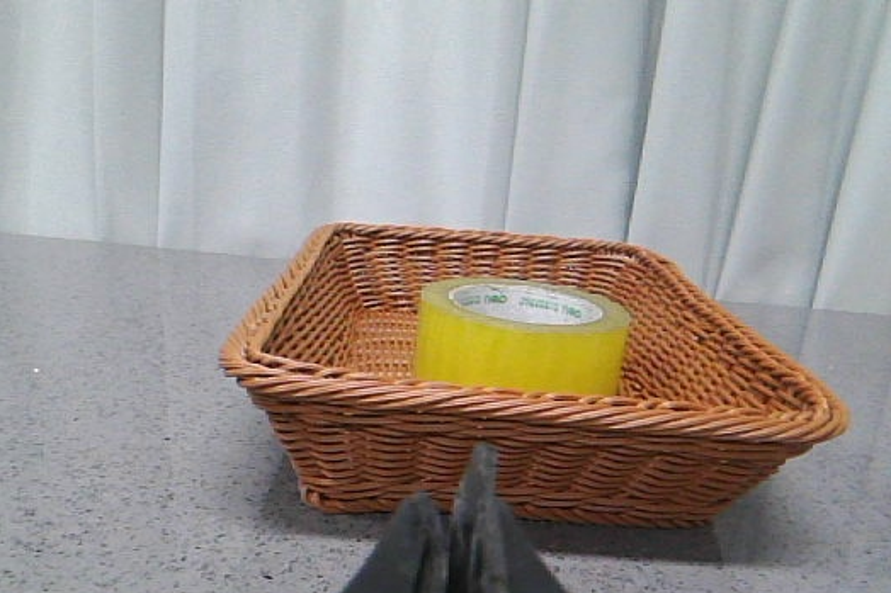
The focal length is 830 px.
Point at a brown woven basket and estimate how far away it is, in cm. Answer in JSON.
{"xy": [340, 395], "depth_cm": 28.7}
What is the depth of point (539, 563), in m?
0.10
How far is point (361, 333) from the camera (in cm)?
54.8
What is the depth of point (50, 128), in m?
0.74
